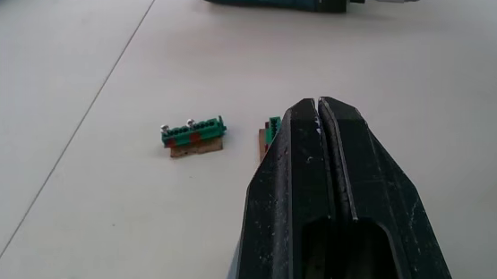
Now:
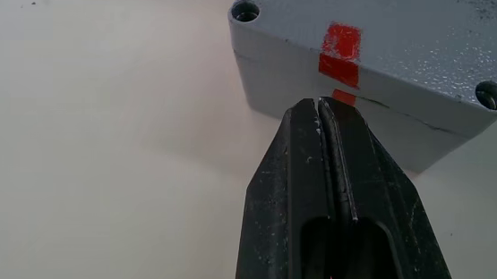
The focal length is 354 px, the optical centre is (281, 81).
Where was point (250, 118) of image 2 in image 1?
out of view
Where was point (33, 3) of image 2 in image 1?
out of view
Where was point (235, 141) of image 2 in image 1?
out of view
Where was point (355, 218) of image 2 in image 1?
on the gripper
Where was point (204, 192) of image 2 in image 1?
out of view
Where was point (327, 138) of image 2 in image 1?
on the gripper
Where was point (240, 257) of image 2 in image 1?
on the gripper
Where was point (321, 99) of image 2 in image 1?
on the gripper
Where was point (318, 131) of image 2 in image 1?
on the gripper
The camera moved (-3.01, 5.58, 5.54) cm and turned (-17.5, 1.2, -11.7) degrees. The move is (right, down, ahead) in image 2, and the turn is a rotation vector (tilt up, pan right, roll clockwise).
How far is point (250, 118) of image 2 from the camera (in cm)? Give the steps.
Same point in image 1: out of view, so can't triangulate
Depth by eye: about 12.6 cm
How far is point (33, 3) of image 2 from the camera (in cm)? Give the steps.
Same point in image 1: out of view, so can't triangulate
Depth by eye: about 15.0 cm
